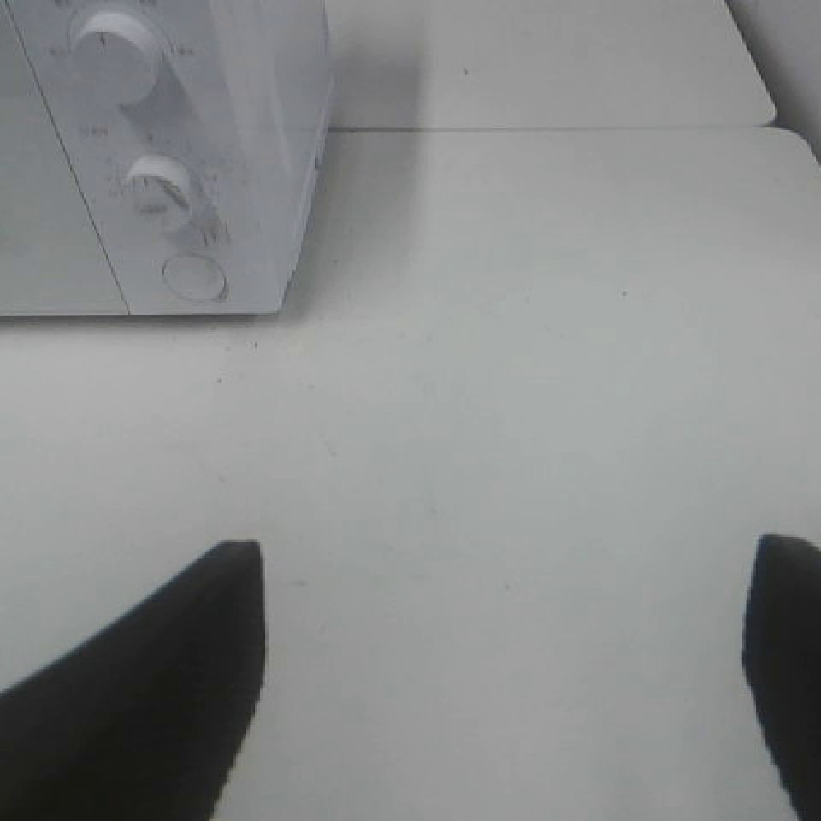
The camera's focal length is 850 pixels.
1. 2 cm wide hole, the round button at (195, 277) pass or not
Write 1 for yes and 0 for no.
0
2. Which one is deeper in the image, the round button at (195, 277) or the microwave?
The round button.
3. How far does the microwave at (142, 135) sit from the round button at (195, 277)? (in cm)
9.4 cm.
